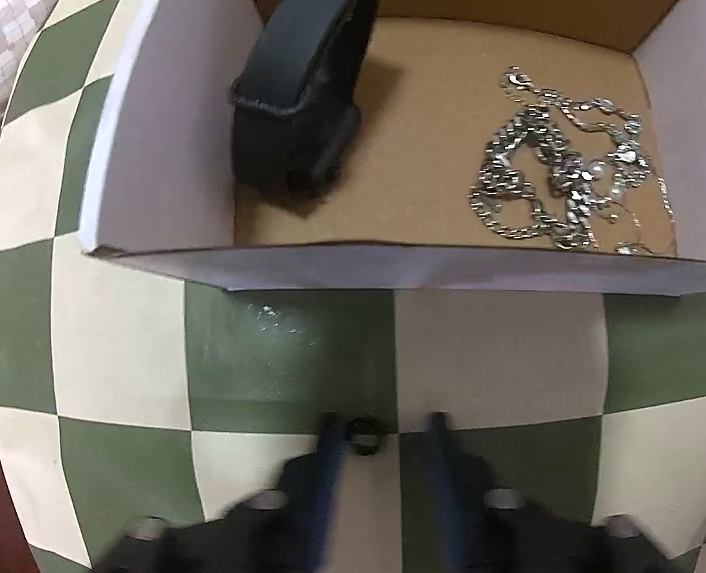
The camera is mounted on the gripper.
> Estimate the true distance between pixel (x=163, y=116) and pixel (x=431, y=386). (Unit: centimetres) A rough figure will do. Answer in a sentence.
Pixel (x=163, y=116) and pixel (x=431, y=386) are 11 centimetres apart.
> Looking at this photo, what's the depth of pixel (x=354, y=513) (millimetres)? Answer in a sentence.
From where the picture was taken, pixel (x=354, y=513) is about 123 millimetres away.
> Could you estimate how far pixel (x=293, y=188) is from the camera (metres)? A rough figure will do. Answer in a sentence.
From the viewpoint of this photo, pixel (x=293, y=188) is 0.13 metres away.
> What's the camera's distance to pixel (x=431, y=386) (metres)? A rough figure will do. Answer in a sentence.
From the lens, pixel (x=431, y=386) is about 0.13 metres away.
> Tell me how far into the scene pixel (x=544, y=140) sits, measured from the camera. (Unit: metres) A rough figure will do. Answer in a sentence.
In camera coordinates, pixel (x=544, y=140) has a depth of 0.13 metres.
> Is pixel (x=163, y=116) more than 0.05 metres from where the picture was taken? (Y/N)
Y.
